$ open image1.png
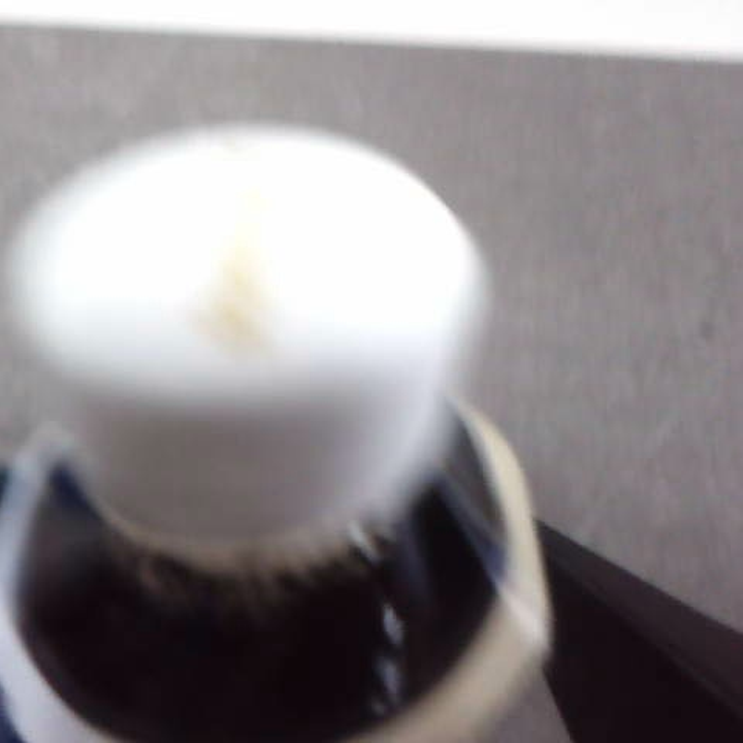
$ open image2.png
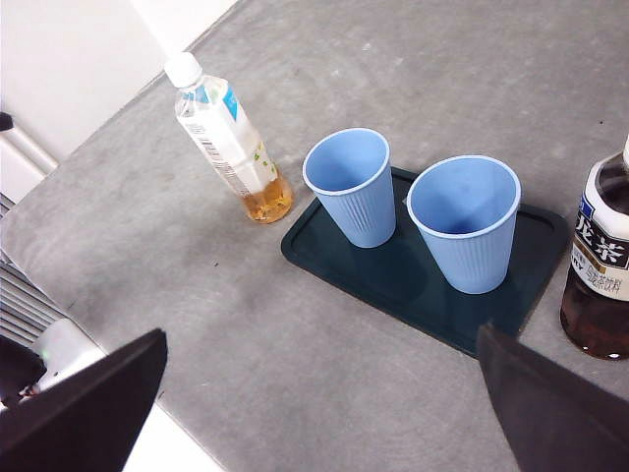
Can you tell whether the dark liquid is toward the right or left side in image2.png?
right
